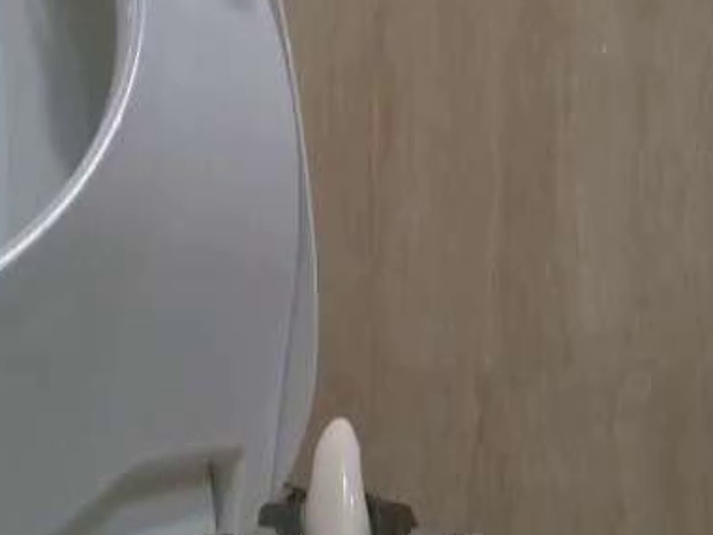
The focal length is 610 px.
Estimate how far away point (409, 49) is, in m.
0.557
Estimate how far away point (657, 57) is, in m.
0.441
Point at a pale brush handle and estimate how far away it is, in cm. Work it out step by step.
Pixel: (333, 502)
Endpoints: (304, 504), (366, 504)
Apparent size = 366 - 304 = 62 px
Actual size ≈ 1.9 cm
Depth = focal length × actual size / apparent size = 610 × 1.9 / 62 = 18.7 cm
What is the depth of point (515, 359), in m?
0.496
